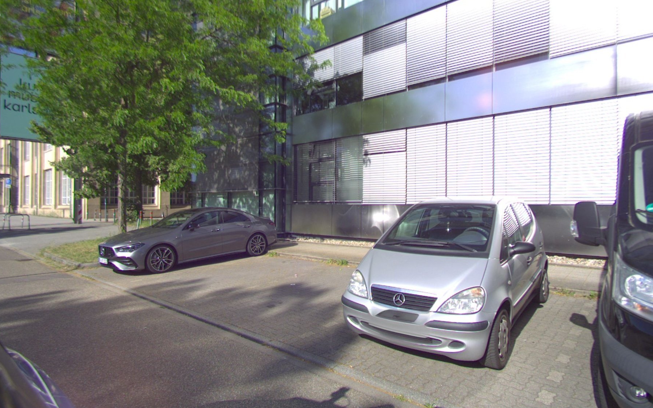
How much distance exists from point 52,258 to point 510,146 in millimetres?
12851

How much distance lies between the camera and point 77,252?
36.5 feet

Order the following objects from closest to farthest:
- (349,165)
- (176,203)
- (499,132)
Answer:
(499,132) → (349,165) → (176,203)

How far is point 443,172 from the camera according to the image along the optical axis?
10100mm

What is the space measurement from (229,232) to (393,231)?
19.5 ft

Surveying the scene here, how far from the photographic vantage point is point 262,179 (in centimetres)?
1466

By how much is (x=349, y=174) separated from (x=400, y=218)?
325 inches

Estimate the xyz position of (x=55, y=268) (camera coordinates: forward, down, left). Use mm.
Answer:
(9337, 1596, 6919)

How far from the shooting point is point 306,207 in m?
13.6

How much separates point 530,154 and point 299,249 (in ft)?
21.6

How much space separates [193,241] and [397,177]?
19.8 ft

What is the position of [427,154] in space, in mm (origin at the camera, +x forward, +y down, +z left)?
(10386, -1389, -2895)

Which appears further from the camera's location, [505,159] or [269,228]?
[269,228]

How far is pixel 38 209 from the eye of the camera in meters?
38.1

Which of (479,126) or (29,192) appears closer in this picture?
(479,126)

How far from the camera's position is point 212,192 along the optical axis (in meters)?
16.5

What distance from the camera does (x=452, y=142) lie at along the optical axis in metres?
9.93

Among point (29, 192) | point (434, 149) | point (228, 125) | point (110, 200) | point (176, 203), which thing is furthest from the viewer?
point (29, 192)

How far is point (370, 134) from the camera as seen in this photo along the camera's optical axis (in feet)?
38.4

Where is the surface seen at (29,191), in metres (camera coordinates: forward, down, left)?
(42.78, -1.45, 34.78)

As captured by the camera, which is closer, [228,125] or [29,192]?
[228,125]

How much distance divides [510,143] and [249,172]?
960 centimetres

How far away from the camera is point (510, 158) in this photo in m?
8.94
